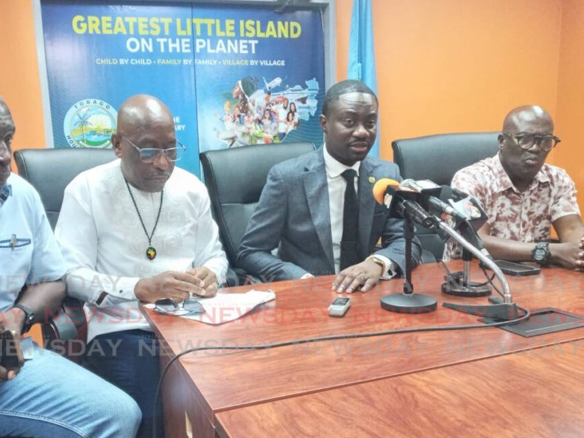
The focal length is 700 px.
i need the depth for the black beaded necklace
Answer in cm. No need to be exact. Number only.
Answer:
206
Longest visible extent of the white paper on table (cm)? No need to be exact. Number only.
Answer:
30
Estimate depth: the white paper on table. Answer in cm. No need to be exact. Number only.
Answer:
163
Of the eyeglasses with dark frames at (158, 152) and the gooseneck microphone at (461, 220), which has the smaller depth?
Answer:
gooseneck microphone
